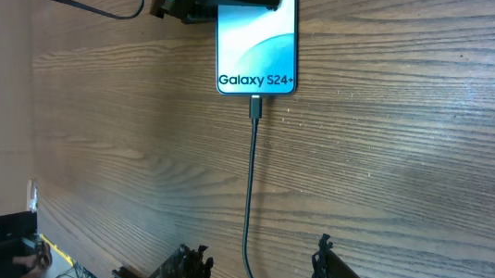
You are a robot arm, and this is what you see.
* **the phone fingertip range:** 0.24 meters
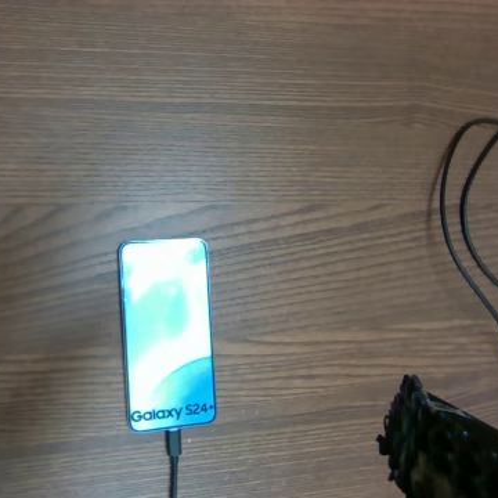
* **the phone seen at <162, 264> fingertip range:** 0.28 meters
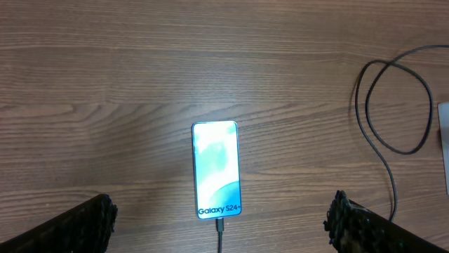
* **the phone seen at <214, 134> fingertip range:** 0.28 meters
